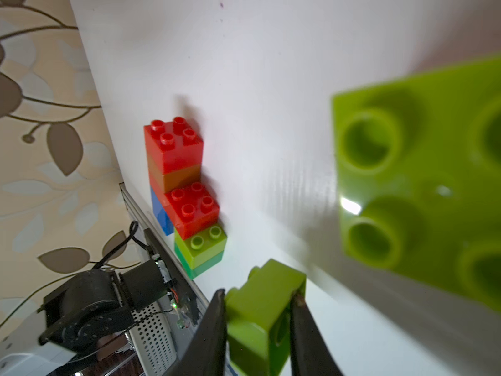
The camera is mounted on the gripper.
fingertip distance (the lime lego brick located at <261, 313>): 0.5 inches
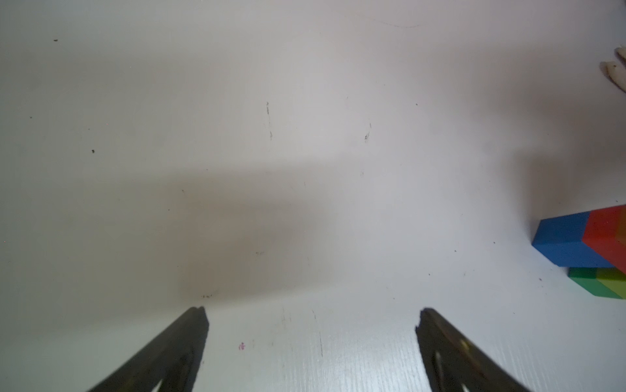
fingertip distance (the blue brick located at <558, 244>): 9.8 inches
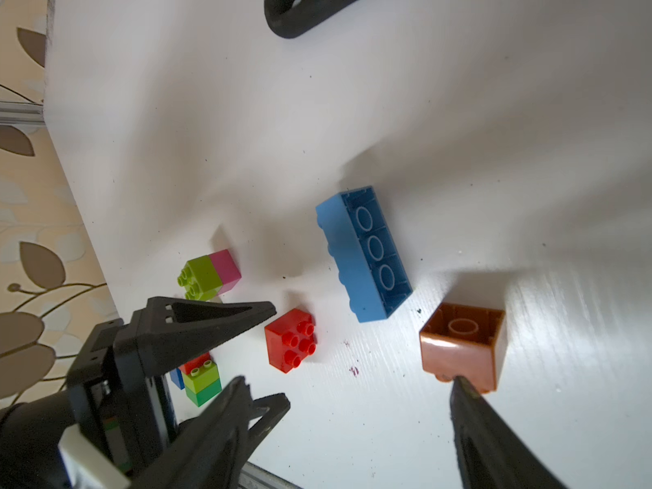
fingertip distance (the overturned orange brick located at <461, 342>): 2.1 inches
